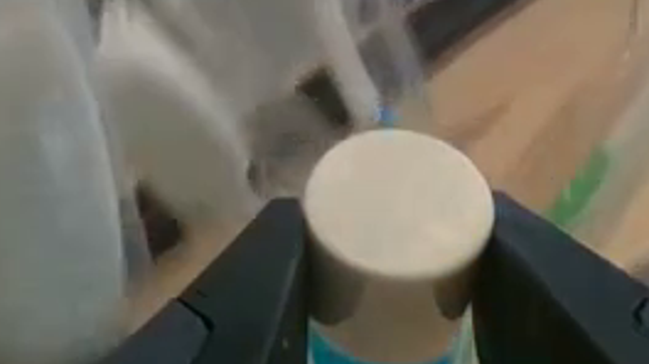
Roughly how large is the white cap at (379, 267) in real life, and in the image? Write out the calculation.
True size ~ 2.7 cm
Edges: (353, 354), (421, 135)
Size in the image = sqrt((421 - 353)**2 + (354 - 135)**2) = 229 px
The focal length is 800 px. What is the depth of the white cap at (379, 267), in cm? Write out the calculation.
Depth = focal length * true size / size in the image = 800 * 2.7 / 229 = 9.4 cm
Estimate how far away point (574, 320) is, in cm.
6.8
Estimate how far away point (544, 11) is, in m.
0.43
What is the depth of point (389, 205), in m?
0.09
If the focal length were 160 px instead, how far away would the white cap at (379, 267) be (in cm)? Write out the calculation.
Depth = focal length * true size / size in the image = 160 * 2.7 / 229 = 1.9 cm
